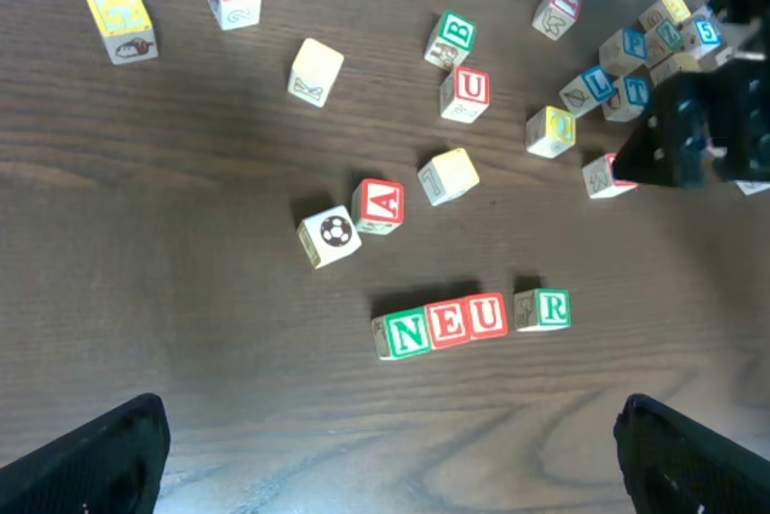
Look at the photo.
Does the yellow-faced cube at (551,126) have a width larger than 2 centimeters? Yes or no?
Yes

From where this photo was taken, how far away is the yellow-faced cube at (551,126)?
38.4 centimeters

